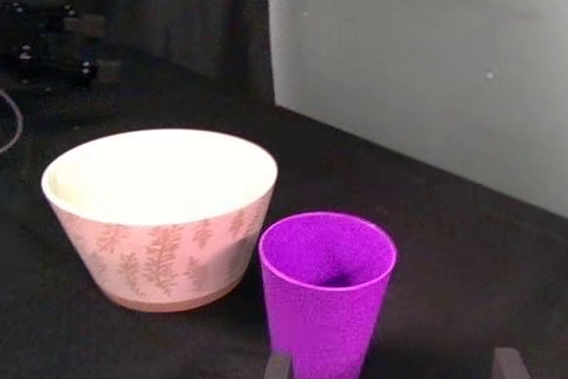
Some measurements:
The physical width of the white bowl located at (x=160, y=209) comes out to 108mm.
In camera coordinates, the white bowl located at (x=160, y=209) has a depth of 361mm.
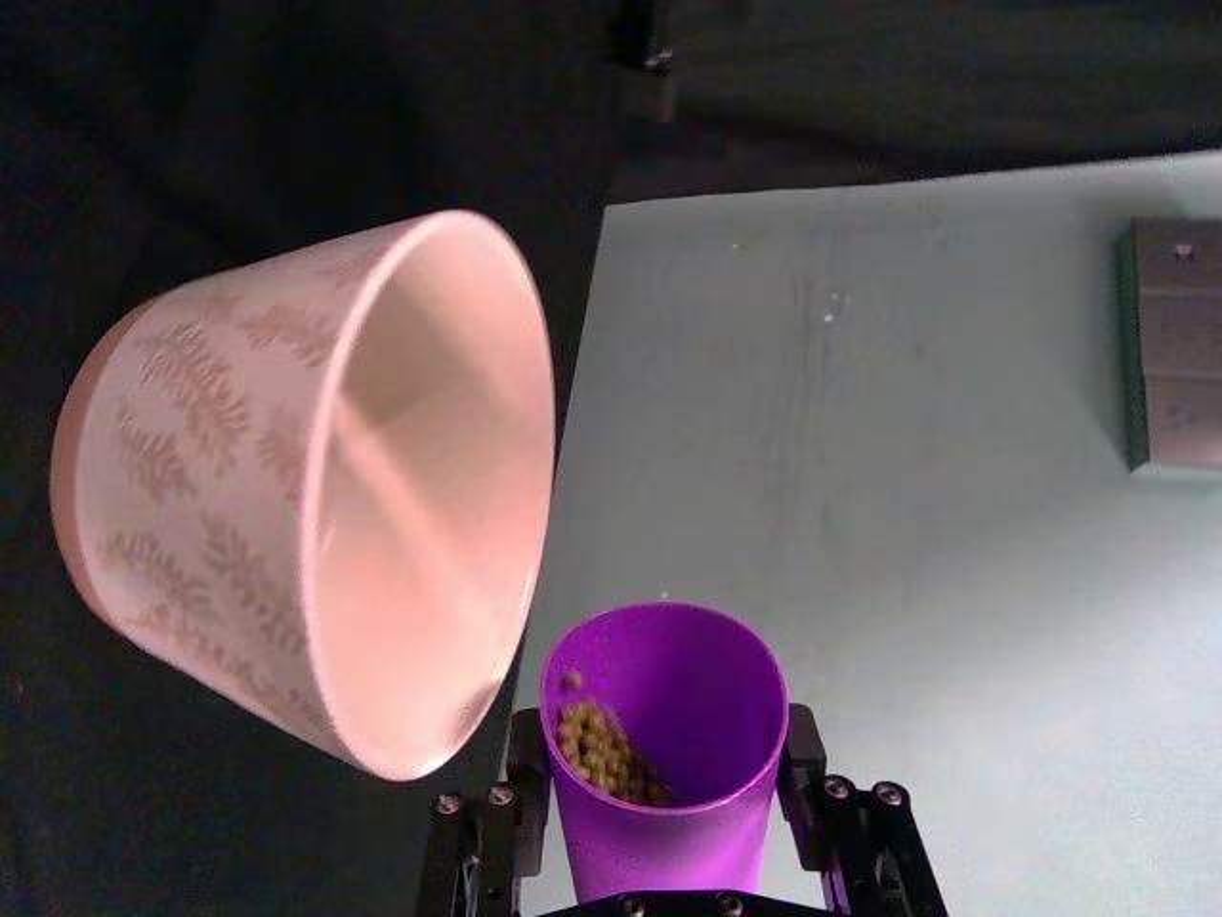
The physical width of the cup located at (x=302, y=449) comes out to 132mm.
In camera coordinates, the cup located at (x=302, y=449) has a depth of 125mm.
